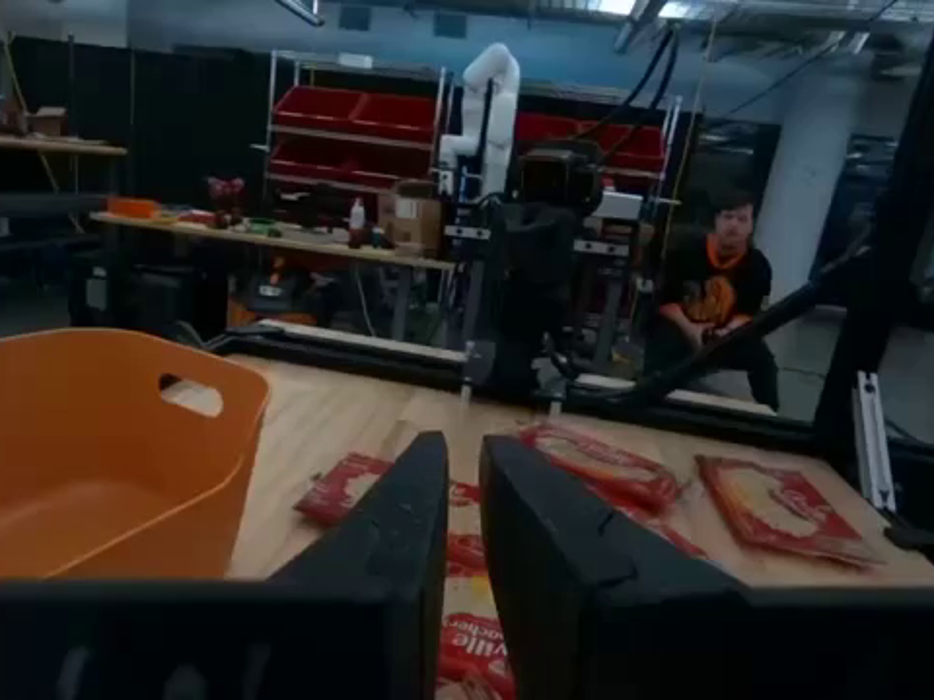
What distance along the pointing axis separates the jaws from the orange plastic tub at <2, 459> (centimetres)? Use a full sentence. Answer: The orange plastic tub at <2, 459> lies ahead of the gripper tips, along the gripper axis, by 26.0 cm.
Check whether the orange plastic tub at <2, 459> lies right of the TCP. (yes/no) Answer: No
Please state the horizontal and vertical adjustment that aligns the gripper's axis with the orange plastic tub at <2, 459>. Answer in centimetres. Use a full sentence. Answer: Aligning the claw with the orange plastic tub at <2, 459> in the gripper's frame takes 27.9 cm to the left and 14.6 cm down.
